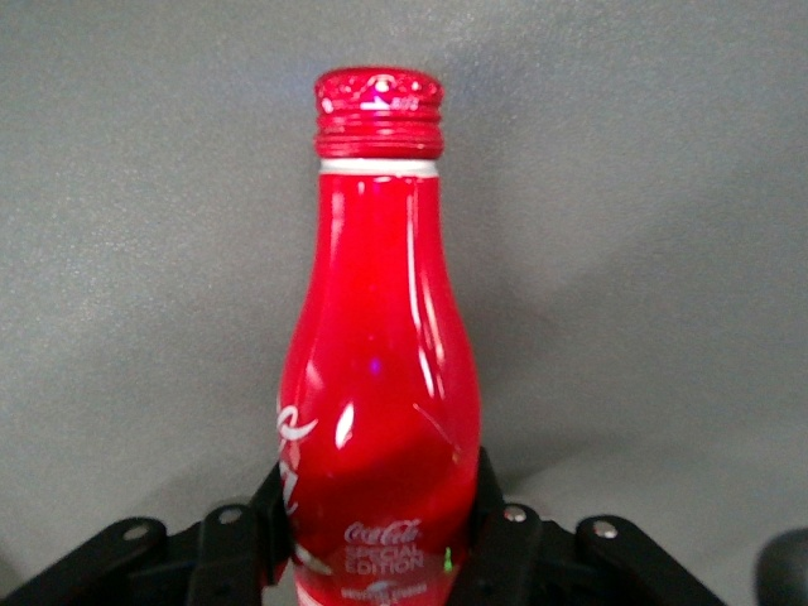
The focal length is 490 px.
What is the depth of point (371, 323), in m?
0.11
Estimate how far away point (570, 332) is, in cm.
14.6
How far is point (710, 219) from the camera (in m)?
0.14
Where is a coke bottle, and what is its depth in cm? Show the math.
Location: (380, 397)
Endpoints: (293, 336), (466, 336)
Apparent span = 466 - 293 = 173 px
True span: about 4.1 cm
Depth = focal length * true span / apparent span = 490 * 4.1 / 173 = 11.6 cm
